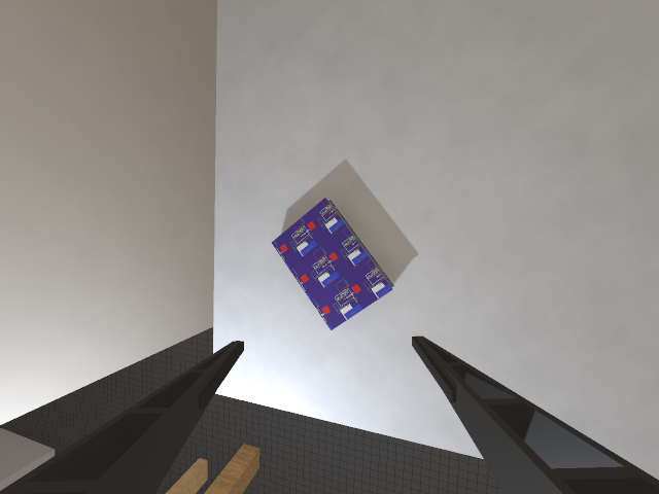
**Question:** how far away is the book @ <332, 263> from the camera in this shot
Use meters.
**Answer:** 0.42 m.

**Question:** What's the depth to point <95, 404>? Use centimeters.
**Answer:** 199 cm.

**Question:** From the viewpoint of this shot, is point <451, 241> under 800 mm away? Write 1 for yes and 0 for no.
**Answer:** 1

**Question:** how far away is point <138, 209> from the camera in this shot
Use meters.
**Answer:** 0.65 m.

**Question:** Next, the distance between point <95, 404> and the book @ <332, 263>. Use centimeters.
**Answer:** 262 cm.

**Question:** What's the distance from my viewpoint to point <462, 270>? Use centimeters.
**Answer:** 39 cm.

